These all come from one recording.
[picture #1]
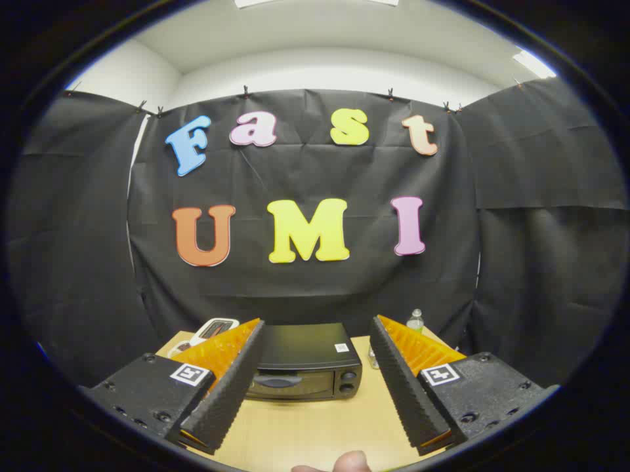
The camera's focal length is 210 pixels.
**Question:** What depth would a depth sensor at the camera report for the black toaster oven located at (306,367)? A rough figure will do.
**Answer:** 37cm

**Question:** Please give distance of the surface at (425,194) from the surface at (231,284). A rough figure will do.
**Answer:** 100cm

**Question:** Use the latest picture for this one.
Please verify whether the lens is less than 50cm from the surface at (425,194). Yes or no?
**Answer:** No

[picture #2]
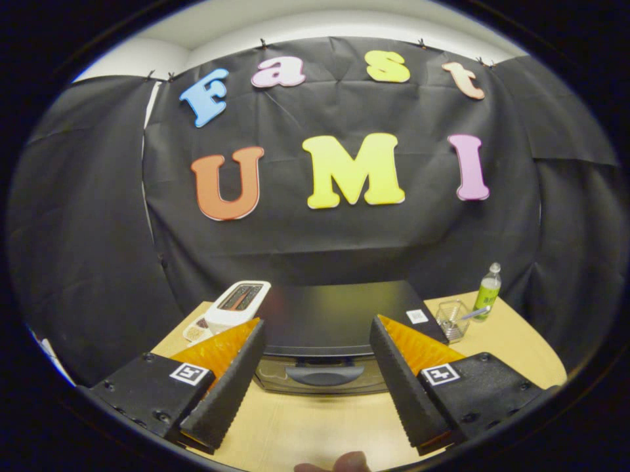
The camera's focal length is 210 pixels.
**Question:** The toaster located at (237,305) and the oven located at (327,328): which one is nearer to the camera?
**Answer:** The oven

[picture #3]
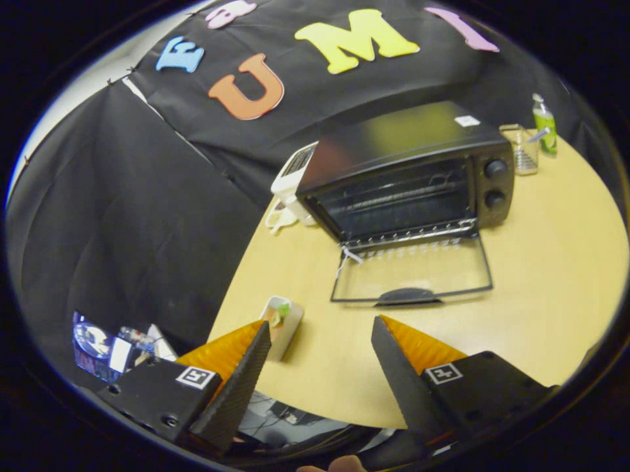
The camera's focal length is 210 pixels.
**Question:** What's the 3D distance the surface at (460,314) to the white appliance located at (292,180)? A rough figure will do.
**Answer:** 44cm

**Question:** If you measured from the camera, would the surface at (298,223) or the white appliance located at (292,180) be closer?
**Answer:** The white appliance located at (292,180)

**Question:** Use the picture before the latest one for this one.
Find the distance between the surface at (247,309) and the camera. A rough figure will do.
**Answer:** 41cm

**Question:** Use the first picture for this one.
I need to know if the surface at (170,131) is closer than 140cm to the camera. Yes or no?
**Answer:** Yes

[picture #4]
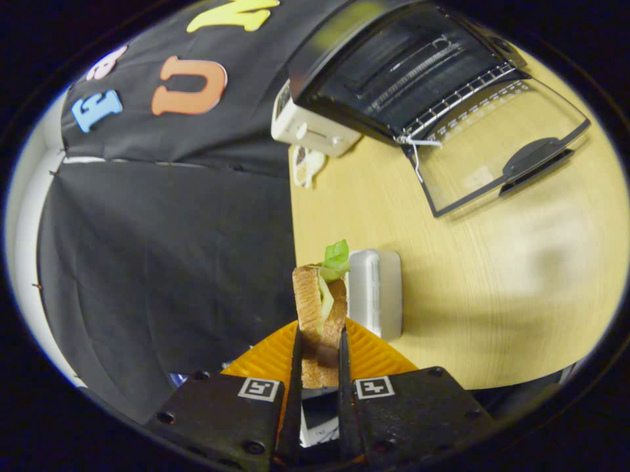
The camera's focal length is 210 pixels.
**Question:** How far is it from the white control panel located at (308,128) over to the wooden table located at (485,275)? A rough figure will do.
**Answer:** 36cm

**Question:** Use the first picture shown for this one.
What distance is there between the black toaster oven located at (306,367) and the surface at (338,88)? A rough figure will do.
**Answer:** 138cm

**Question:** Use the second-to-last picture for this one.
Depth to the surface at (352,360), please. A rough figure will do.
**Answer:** 28cm

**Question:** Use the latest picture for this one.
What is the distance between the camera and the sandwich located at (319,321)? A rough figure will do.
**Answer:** 12cm

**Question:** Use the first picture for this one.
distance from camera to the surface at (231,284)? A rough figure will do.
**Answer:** 84cm

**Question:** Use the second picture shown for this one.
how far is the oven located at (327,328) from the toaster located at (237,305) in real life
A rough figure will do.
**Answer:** 23cm

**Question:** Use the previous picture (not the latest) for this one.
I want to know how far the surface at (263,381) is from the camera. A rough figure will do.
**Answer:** 31cm

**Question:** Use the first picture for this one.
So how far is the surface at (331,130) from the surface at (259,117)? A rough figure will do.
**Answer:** 37cm

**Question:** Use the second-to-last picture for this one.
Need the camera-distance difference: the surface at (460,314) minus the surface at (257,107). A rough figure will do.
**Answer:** -40cm

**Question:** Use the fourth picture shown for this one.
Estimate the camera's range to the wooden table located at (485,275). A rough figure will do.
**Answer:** 17cm

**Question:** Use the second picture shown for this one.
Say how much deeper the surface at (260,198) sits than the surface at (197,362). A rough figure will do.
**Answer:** 66cm

